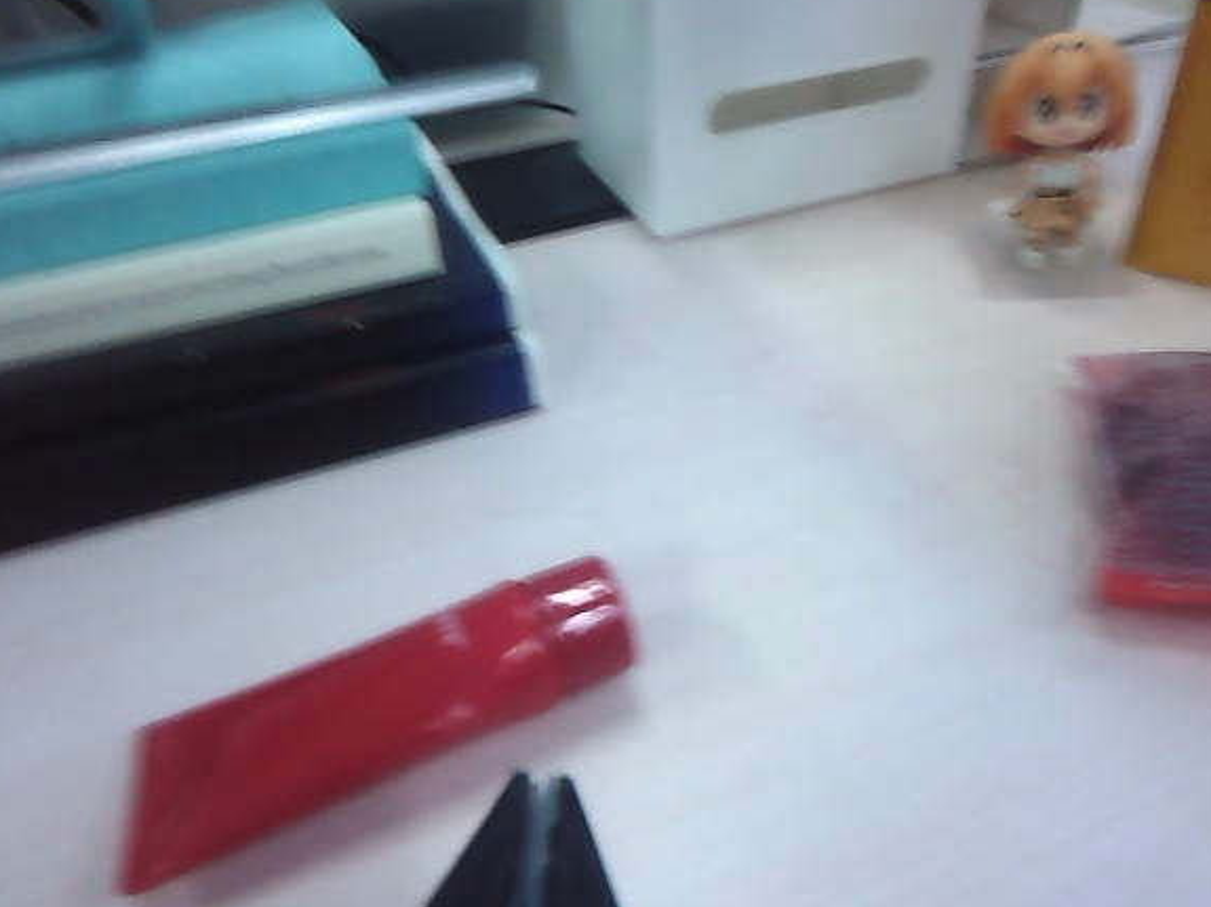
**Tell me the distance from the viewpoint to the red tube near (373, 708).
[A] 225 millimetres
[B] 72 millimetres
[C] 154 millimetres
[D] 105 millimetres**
A

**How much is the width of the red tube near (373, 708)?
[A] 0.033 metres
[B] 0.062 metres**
A

